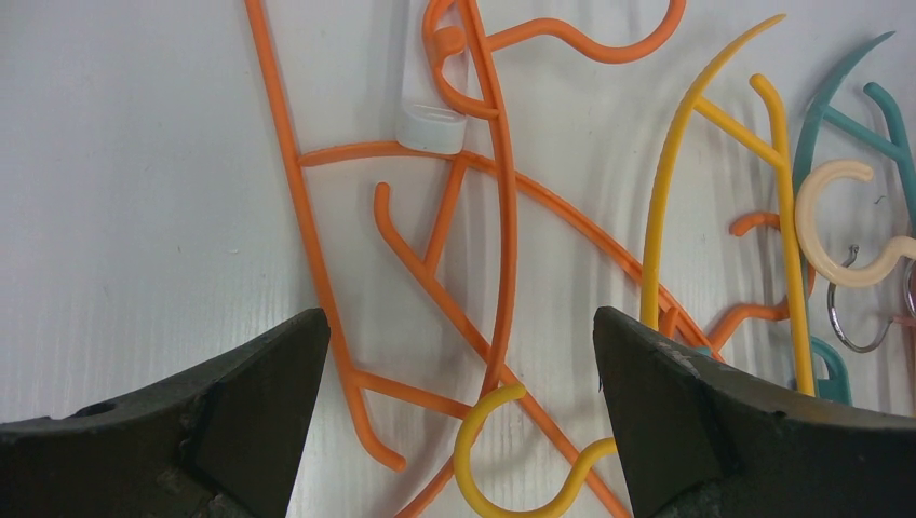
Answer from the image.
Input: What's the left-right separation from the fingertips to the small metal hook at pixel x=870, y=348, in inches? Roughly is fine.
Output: 9 right
